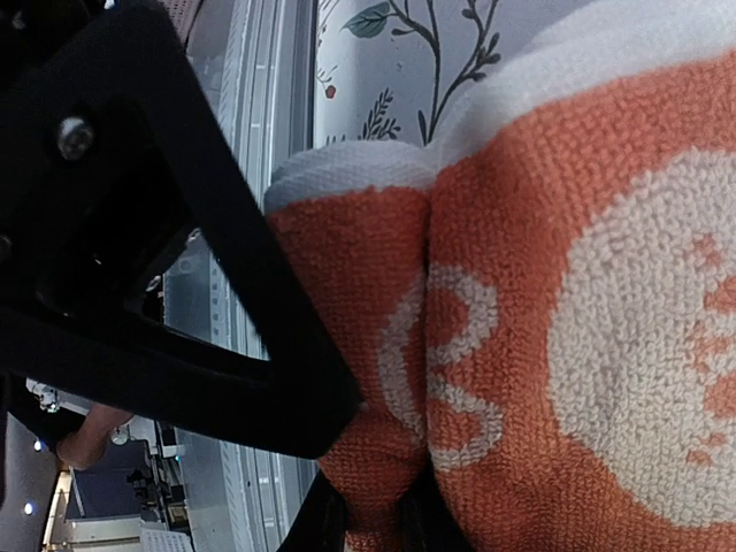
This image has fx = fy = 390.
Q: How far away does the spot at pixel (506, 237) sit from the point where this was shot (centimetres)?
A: 6.0 centimetres
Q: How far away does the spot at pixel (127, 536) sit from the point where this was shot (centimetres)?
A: 264.2 centimetres
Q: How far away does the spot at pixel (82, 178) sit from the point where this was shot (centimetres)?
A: 4.9 centimetres
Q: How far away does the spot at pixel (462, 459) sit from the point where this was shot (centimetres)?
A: 6.4 centimetres
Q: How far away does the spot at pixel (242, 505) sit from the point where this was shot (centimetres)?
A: 24.3 centimetres
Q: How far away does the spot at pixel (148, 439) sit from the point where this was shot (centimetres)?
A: 78.9 centimetres
